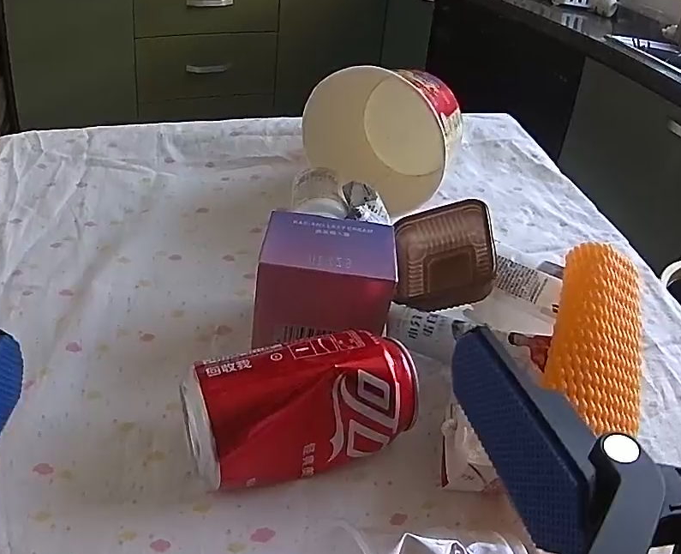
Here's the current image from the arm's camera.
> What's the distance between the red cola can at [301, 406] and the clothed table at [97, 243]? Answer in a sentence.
It comes to 24.5cm.
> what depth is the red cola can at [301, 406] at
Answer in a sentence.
I'd say 24.3cm.
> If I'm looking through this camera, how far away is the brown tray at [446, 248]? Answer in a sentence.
The camera is 34.0cm from the brown tray at [446, 248].
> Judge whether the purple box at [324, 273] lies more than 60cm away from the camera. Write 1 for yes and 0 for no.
0
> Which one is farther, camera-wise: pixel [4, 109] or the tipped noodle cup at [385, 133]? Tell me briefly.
Looks like pixel [4, 109].
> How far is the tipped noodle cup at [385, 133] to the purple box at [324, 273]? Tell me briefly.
Around 18.6cm.
